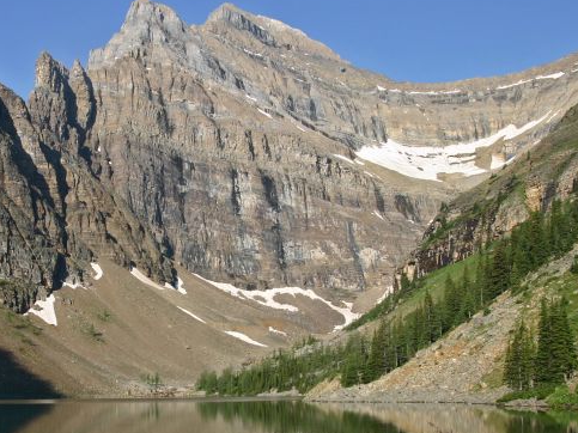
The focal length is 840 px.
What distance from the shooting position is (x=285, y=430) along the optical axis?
75.5m

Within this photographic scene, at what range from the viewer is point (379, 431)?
65.0 metres

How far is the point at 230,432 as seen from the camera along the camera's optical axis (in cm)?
7517

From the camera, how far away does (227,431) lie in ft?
252

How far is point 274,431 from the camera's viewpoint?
7485cm

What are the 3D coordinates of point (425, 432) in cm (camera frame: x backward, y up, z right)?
(-6172, -1588, 996)

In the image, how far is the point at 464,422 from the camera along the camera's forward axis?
226 feet

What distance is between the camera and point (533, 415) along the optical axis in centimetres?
7403

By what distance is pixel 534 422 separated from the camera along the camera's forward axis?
65258 millimetres

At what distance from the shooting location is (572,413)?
74936 millimetres
